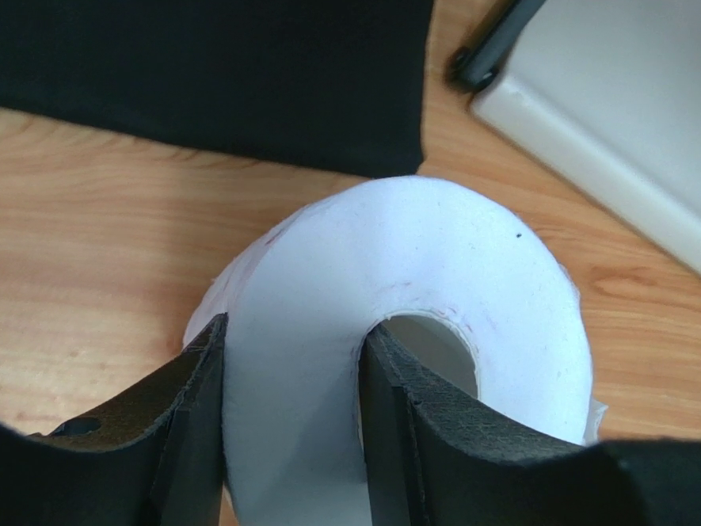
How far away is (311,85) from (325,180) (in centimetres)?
4.5

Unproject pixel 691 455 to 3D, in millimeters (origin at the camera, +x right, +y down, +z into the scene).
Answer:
(22, 12, 35)

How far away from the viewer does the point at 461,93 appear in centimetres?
28.2

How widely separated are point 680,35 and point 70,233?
34.3 centimetres

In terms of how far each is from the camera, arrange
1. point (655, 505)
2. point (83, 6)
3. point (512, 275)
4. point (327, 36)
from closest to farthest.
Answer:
point (655, 505)
point (512, 275)
point (83, 6)
point (327, 36)

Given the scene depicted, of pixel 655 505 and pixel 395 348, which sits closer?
pixel 655 505

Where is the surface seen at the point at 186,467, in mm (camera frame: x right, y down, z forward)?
(-24, 31, 74)

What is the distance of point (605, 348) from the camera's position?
316 mm

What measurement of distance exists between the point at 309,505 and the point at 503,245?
0.266ft

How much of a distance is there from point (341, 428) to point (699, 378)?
1.027 feet

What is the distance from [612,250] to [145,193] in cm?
26.7

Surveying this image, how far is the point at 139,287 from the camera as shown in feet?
0.723

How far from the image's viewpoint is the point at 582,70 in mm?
282

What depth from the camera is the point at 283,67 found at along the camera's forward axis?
235 millimetres

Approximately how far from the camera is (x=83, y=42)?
206mm

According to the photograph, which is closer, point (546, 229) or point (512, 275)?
point (512, 275)

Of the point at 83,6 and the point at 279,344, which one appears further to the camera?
the point at 83,6

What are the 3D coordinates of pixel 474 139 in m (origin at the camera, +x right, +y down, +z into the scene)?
(0.066, -0.067, 0.287)

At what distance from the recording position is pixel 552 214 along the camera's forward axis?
0.305 m

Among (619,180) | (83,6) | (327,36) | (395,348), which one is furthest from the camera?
(619,180)

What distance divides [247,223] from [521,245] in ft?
0.452

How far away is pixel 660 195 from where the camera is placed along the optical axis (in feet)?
0.981

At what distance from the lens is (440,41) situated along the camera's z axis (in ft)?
0.922
